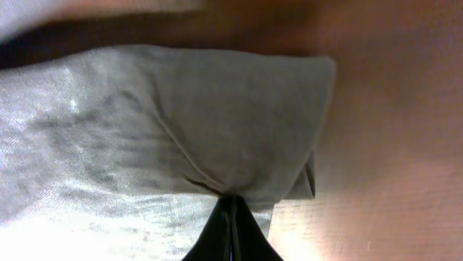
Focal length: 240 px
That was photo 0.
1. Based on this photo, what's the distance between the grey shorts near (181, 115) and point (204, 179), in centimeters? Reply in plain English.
Somewhere around 2.9 centimeters.
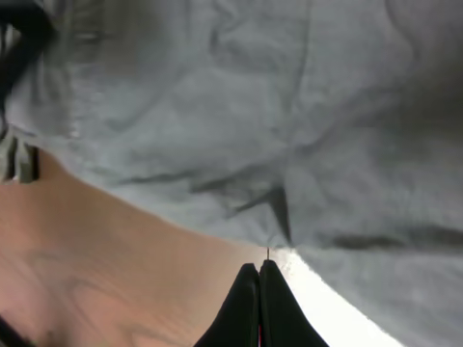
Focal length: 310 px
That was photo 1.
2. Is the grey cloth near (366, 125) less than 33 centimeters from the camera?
Yes
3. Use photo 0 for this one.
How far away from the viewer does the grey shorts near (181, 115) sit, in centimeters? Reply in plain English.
Close to 9.3 centimeters.
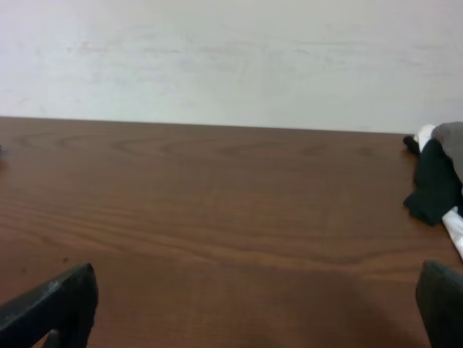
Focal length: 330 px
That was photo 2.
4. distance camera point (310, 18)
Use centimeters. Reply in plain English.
Close to 50.3 centimeters.
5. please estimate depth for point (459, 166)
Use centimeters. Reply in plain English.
Approximately 37.1 centimeters.
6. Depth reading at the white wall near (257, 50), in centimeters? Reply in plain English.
It's 54.3 centimeters away.
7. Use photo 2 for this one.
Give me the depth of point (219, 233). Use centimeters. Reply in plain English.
36.9 centimeters from the camera.
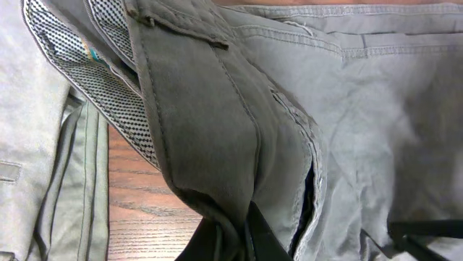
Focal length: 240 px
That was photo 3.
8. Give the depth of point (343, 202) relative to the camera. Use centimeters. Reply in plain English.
About 23.6 centimeters from the camera.
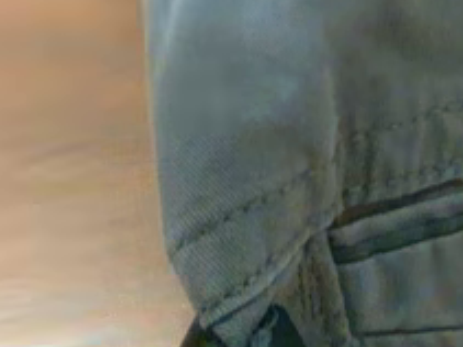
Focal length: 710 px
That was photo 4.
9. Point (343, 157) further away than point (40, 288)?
No
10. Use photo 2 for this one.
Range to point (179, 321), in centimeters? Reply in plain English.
That's 27.7 centimeters.
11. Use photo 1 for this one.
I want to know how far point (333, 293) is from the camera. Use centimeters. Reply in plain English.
18.5 centimeters from the camera.
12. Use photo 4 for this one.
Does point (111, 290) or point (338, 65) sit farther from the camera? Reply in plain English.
That would be point (111, 290).
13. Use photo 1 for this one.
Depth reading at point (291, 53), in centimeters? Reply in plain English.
I'd estimate 17.3 centimeters.
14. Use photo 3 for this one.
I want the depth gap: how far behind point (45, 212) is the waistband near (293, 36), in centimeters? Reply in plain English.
5.8 centimeters behind.
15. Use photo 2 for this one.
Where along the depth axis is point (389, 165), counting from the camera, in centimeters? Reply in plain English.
Maybe 47.8 centimeters.
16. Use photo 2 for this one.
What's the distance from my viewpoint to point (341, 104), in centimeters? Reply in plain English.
Around 56.3 centimeters.
